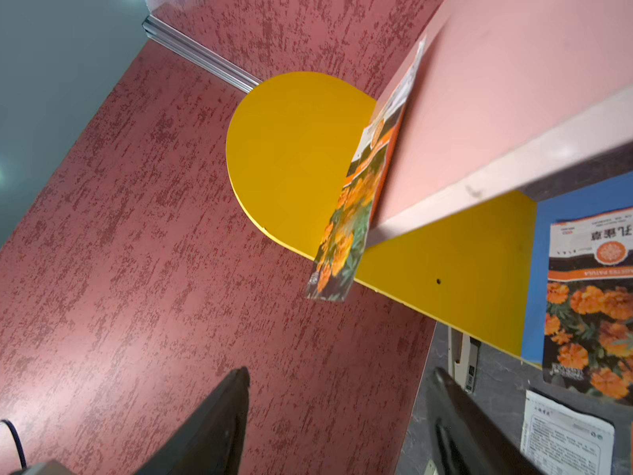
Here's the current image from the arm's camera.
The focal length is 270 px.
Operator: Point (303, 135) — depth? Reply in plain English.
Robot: The estimated depth of point (303, 135) from the camera is 28.8 cm.
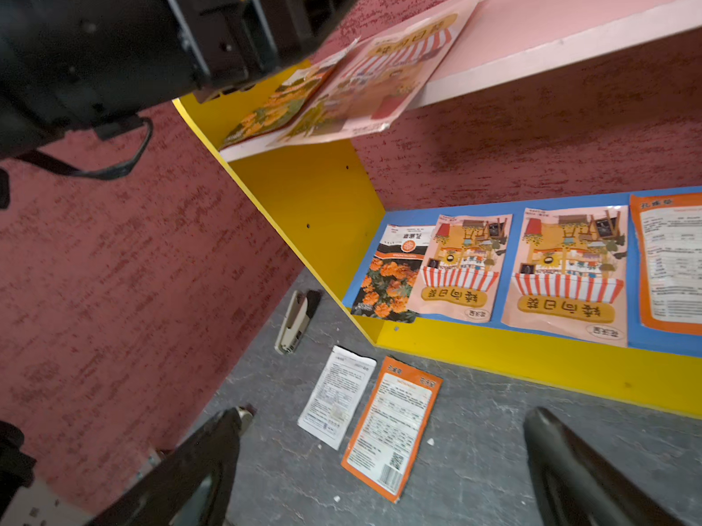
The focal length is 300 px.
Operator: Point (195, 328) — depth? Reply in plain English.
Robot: The estimated depth of point (195, 328) from the camera is 74.7 cm.
